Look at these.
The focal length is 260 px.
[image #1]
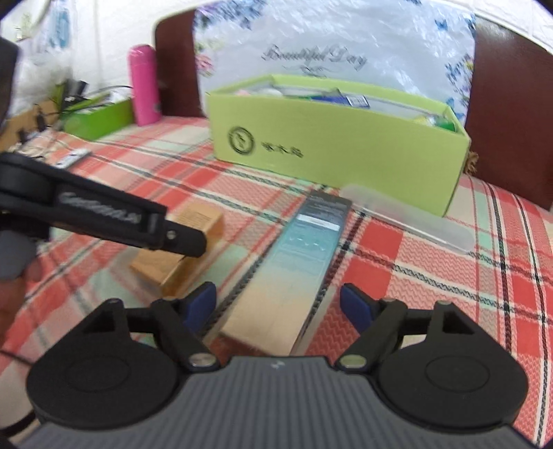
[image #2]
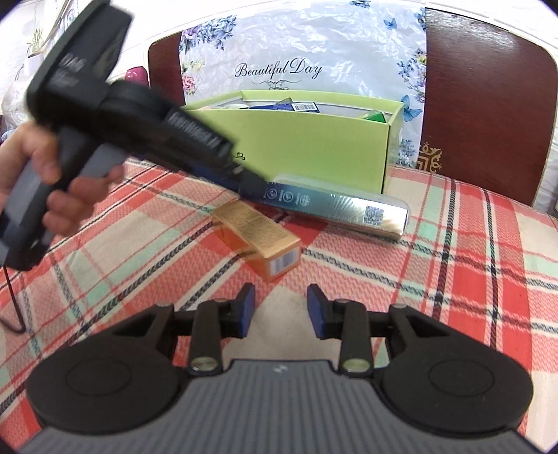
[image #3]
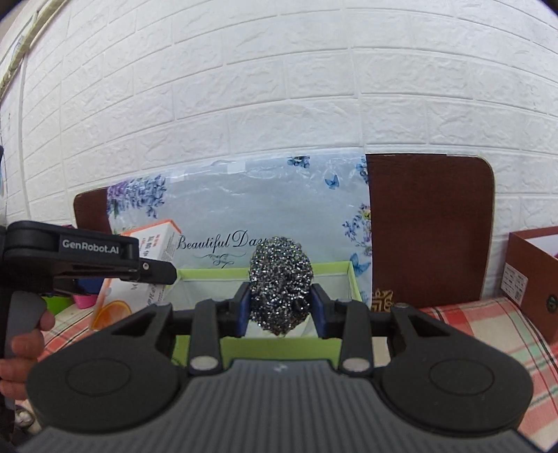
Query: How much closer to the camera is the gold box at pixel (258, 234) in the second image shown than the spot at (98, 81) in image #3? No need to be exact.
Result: 22 cm.
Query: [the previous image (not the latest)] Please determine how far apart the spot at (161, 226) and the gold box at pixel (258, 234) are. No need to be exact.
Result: About 12 cm.
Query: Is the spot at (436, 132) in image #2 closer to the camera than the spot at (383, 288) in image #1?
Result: No.
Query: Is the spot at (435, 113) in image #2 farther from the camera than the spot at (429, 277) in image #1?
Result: Yes.
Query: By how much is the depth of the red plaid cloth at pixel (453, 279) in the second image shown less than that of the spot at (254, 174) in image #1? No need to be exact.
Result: 12 cm.
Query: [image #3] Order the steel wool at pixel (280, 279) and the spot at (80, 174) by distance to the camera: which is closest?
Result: The steel wool at pixel (280, 279).
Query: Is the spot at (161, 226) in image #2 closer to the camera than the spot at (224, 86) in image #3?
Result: Yes.
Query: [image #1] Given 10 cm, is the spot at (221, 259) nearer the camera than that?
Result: No.
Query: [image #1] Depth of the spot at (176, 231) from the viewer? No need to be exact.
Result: About 13 cm.
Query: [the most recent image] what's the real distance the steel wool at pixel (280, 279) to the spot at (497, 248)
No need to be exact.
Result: About 43 cm.
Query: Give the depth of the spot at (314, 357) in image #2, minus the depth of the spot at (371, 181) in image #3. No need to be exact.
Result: -21 cm.
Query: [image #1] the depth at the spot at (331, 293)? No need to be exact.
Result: About 16 cm.
